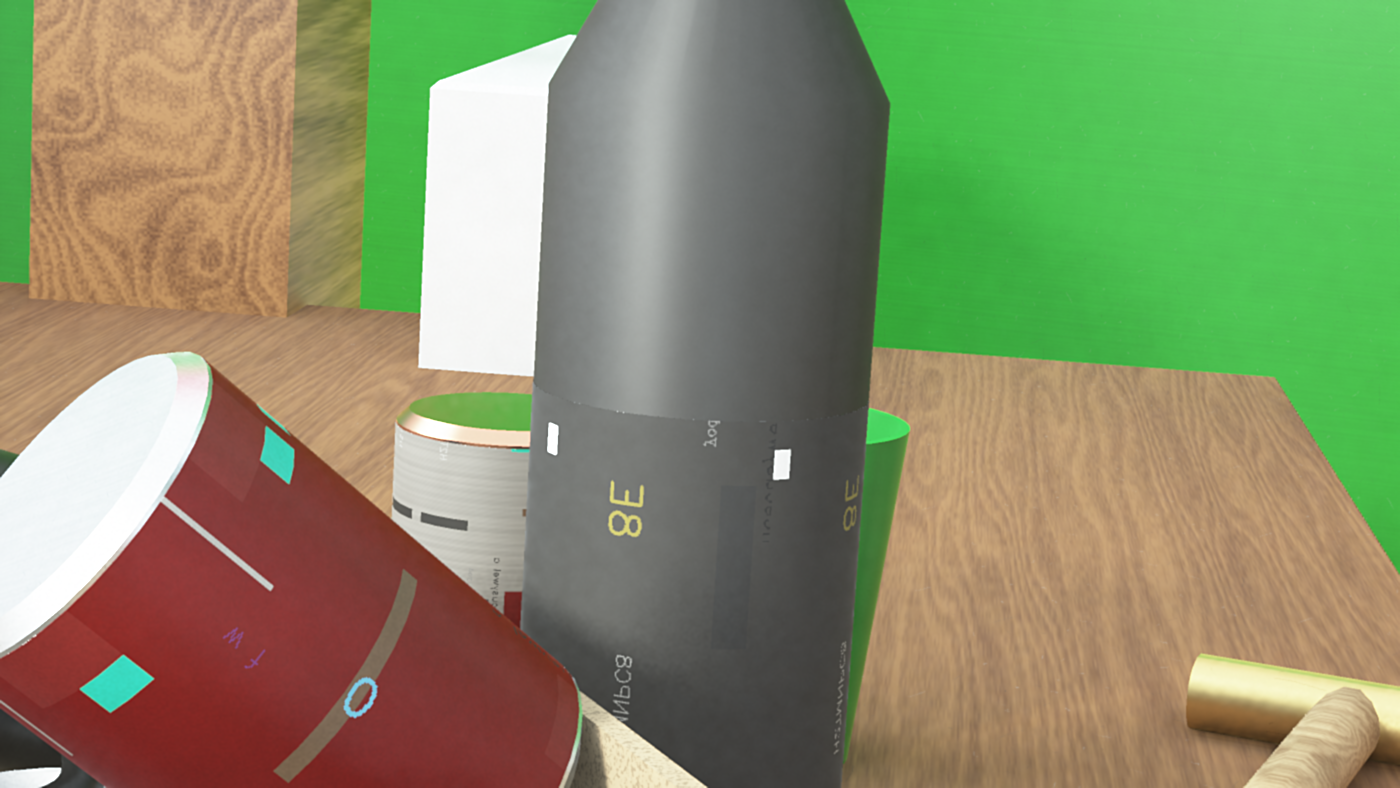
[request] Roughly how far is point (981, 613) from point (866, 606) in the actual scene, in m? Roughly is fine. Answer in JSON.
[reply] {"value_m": 0.23}
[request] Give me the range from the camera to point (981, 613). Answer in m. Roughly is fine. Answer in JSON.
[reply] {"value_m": 1.14}
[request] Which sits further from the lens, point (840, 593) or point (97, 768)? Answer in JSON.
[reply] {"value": "point (840, 593)"}
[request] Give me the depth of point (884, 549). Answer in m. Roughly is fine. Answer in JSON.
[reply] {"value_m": 0.92}
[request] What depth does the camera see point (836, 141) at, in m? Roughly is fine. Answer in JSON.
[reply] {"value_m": 0.69}
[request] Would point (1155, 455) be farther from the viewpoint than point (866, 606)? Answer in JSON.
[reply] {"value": true}
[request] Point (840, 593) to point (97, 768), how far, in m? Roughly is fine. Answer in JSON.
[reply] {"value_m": 0.25}
